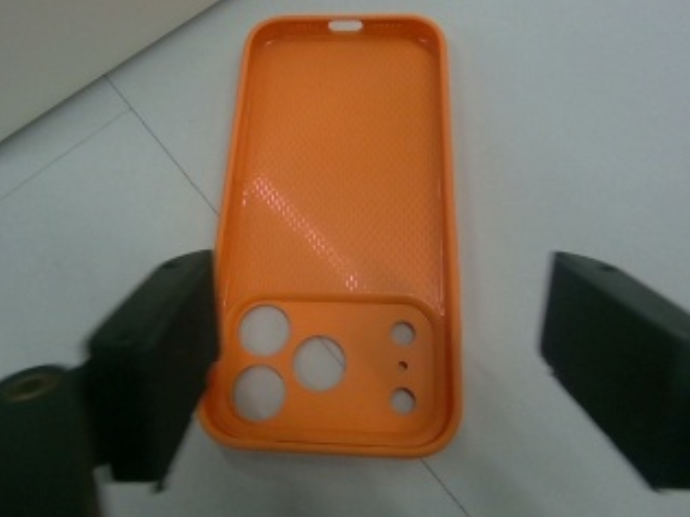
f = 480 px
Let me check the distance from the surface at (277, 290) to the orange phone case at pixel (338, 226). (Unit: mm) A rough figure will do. Approximately 30 mm
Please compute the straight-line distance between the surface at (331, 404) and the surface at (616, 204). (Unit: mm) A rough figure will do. Approximately 116 mm
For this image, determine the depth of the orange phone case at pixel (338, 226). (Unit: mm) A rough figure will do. Approximately 162 mm
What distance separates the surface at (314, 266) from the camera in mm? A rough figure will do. Approximately 158 mm
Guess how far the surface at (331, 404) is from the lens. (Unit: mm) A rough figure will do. Approximately 144 mm
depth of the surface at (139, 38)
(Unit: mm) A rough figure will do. Approximately 178 mm
